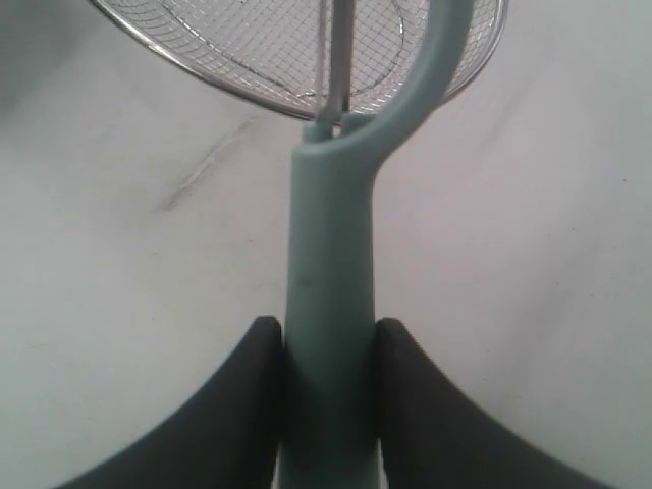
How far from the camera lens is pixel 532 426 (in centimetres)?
30.2

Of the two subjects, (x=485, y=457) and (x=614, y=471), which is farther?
(x=614, y=471)

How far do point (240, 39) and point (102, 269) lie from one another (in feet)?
0.56

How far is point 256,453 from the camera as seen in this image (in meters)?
0.08

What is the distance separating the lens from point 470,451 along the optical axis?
67 millimetres

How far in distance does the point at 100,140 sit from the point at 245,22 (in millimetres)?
122

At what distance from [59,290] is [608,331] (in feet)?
1.10

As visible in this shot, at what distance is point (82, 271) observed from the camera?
0.29 metres

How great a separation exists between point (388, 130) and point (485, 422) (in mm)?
64

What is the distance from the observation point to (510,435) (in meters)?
0.07

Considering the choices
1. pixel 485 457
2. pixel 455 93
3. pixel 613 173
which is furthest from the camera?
pixel 613 173

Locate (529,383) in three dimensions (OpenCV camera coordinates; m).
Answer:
(0.124, 0.098, 0.308)

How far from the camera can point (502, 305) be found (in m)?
0.32

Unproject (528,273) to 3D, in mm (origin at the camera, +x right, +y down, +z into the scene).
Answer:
(131, 33, 324)

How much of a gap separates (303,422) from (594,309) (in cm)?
28.4

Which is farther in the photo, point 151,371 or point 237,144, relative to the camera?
point 237,144

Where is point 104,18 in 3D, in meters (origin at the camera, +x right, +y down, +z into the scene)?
(-0.144, -0.133, 0.331)

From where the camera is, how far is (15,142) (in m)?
0.30

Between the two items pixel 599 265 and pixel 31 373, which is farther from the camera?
pixel 599 265

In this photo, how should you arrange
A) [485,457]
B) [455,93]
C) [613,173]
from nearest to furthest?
[485,457]
[455,93]
[613,173]

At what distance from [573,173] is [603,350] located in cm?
11.7

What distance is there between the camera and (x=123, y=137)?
1.030 feet

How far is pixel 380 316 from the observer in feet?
1.01
